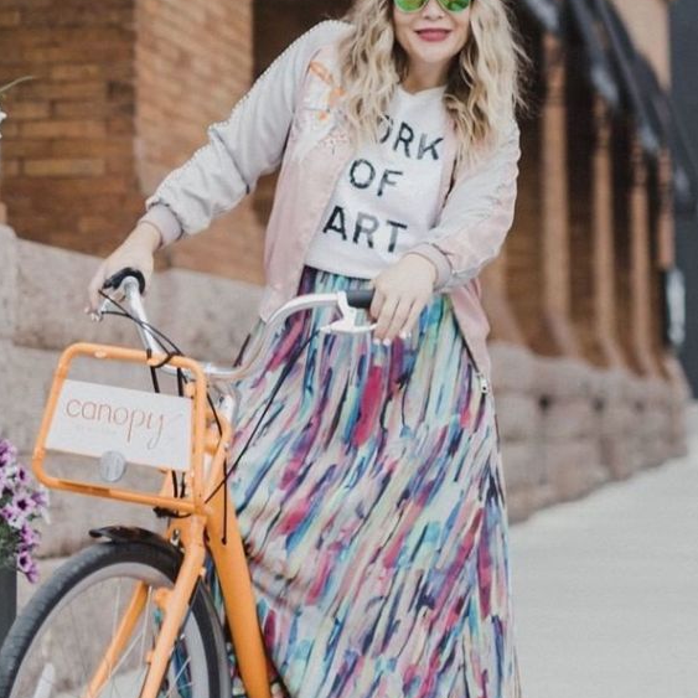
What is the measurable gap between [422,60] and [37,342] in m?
3.51

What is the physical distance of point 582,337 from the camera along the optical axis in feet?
75.7

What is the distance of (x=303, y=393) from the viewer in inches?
178

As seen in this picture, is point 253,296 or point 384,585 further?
point 253,296

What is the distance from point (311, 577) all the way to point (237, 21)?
6.16 m

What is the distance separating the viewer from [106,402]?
4000mm

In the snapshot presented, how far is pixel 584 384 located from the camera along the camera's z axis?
20.6m

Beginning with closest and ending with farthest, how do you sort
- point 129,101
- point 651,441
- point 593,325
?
point 129,101 < point 593,325 < point 651,441

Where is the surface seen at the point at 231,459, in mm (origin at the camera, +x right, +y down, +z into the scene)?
(-234, 219, 4460)

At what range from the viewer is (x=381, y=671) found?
4.42 meters

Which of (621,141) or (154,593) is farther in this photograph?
(621,141)

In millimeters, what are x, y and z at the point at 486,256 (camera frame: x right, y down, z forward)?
(268, -181, 4366)

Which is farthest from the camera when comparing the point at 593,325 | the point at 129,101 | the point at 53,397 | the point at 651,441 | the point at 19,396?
the point at 651,441

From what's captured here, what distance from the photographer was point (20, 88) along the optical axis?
914 centimetres

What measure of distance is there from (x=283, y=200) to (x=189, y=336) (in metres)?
4.44

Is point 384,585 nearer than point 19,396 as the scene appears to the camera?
Yes

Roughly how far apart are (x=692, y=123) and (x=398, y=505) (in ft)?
176

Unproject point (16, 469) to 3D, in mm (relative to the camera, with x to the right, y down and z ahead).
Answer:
(-684, 248, 4609)

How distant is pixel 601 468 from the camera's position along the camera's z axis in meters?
22.4

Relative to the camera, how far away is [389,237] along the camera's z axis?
451 centimetres

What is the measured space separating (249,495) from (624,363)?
71.0 ft

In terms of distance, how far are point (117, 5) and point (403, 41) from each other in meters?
4.57

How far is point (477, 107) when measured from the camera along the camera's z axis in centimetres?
452
